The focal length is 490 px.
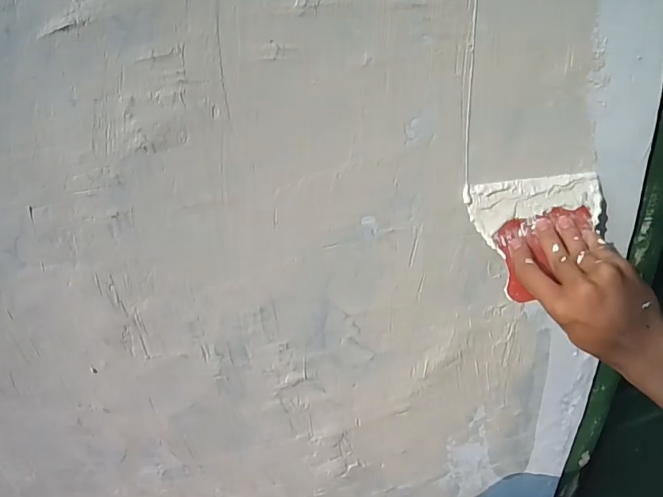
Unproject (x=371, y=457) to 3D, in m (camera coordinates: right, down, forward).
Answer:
(0.042, 0.248, 0.543)

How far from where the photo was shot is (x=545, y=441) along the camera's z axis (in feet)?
1.978

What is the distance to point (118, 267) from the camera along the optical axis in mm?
363

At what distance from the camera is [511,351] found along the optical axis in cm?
48.3

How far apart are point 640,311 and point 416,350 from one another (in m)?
0.225

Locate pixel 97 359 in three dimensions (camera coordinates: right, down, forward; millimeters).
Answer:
(-220, 89, 404)

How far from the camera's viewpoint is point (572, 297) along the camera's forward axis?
0.300 metres

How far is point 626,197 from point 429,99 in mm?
222

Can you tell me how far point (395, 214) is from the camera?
0.382 meters

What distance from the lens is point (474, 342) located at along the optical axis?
0.468m

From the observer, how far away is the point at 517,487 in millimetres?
668

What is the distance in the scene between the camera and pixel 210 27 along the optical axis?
286 millimetres

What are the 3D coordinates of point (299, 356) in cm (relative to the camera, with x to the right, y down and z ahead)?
(-3.0, 9.8, 44.1)

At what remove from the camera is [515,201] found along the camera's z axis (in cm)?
37.7
